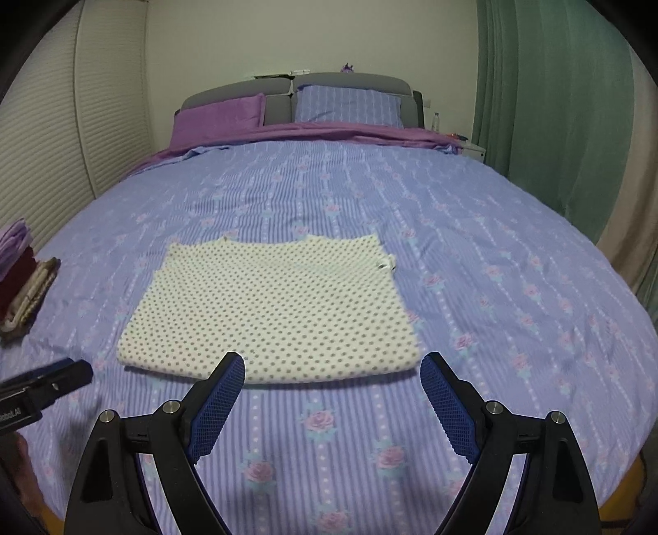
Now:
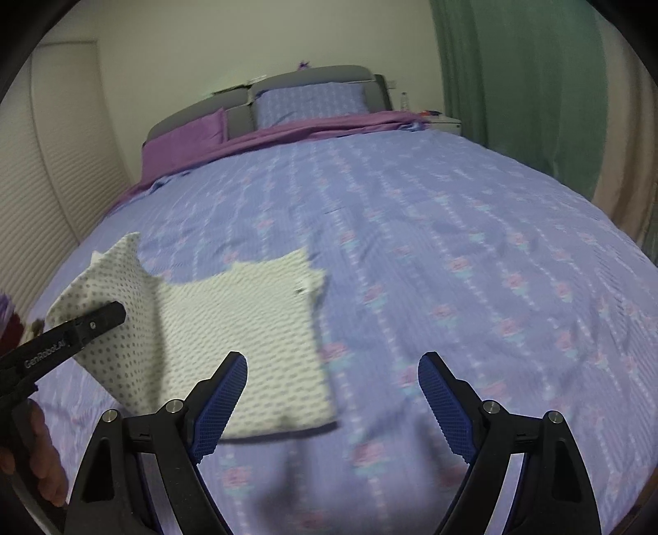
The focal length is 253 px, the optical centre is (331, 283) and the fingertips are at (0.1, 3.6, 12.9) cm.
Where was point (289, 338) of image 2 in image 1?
[381, 299]
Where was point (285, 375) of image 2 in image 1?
[381, 326]
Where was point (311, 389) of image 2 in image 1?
[403, 337]
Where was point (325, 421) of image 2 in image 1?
[413, 364]
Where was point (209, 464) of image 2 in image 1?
[291, 410]
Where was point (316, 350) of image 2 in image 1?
[404, 310]
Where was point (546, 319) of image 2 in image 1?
[553, 320]
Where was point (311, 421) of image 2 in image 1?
[402, 363]
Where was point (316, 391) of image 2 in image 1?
[407, 339]
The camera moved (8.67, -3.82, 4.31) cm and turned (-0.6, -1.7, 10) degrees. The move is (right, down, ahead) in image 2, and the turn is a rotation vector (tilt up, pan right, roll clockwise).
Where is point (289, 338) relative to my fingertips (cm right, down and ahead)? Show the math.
Same point in image 1: (381, 299)
Lens distortion: small
With the camera's turn undone = (381, 299) rotated by (0.6, 1.7, -10) degrees = (391, 287)
Parallax in x = 391 − 289 = 102 px
Pixels from centre = 391 − 331 = 60 px
Depth = (focal length × move right − pixels from centre × move ahead) ÷ parallax = (253 × 8.67 − 60 × 4.31) ÷ 102 = (2193.51 − 258.6) ÷ 102 = 1934.91 ÷ 102 = 19.0 cm
Right of the camera ≈ -3.2 cm
Down from the camera ≈ 4.3 cm
From the fingertips = (right, down, depth) − fingertips = (-3.2, 4.3, 19.0) − (0.1, 3.6, 12.9) = (-3.3, 0.7, 6.1) cm
If I closed now, would that point be between the fingertips? no
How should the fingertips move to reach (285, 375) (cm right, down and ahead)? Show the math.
Same point in image 1: (381, 326)
Lens distortion: small
With the camera's turn undone = (381, 326) rotated by (0.6, 1.7, -10) degrees = (395, 314)
Parallax in x = 395 − 285 = 110 px
Pixels from centre = 395 − 331 = 64 px
Depth = (focal length × move right − pixels from centre × move ahead) ÷ parallax = (253 × 8.67 − 64 × 4.31) ÷ 110 = (2193.51 − 275.84) ÷ 110 = 1917.67 ÷ 110 = 17.4 cm
Right of the camera ≈ -3.3 cm
Down from the camera ≈ 6.7 cm
From the fingertips = (right, down, depth) − fingertips = (-3.3, 6.7, 17.4) − (0.1, 3.6, 12.9) = (-3.4, 3.1, 4.5) cm
If I closed now, would that point be between the fingertips? no
